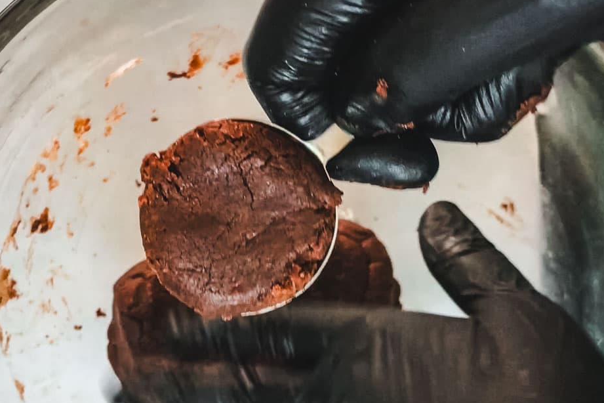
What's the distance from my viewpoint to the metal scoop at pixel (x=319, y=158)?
21.7 cm
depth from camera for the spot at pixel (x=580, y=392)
19.7 cm
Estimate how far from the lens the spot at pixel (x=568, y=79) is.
20.8 cm
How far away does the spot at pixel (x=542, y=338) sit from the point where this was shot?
20.5 cm
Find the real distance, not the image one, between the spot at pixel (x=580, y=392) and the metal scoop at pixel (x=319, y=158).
9.5 cm
